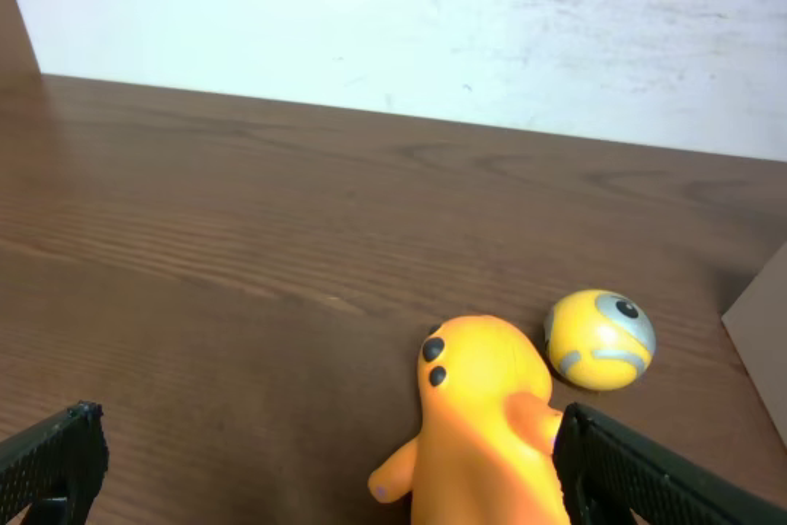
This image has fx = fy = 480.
To get to the orange toy, does the yellow ball need to travel up or down in the frame?
a. up
b. down
b
With the gripper camera fixed, should the yellow ball be shifted right or left to centre it horizontally?
a. left
b. right
a
to line up with the orange toy, should the gripper go left or right?
a. right
b. left
a
If the gripper travels 4.2 in the way it's pointing, do its fingertips stop short of the point level with the yellow ball?
a. Yes
b. No
a
